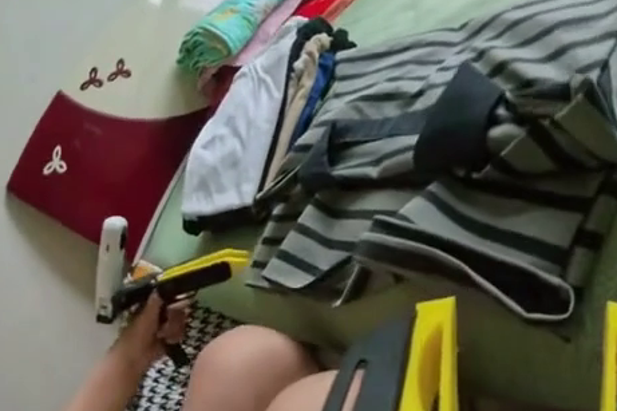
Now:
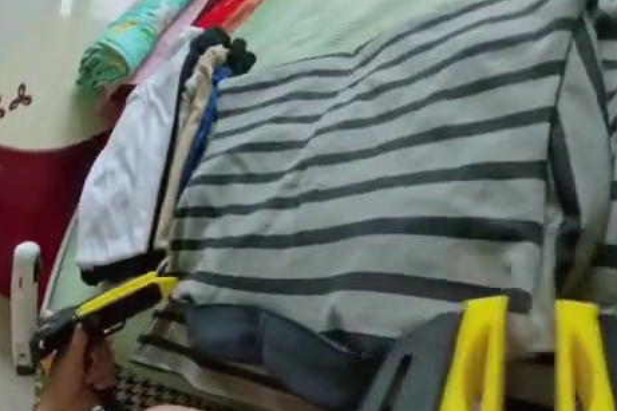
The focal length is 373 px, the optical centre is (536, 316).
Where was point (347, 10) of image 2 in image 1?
[441, 7]
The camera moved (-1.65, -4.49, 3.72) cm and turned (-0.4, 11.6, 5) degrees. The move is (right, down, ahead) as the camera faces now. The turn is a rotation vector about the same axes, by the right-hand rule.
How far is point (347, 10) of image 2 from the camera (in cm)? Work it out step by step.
In image 1: (441, 7)
Lens distortion: too large to triangulate
Depth by eye ≈ 39.7 cm
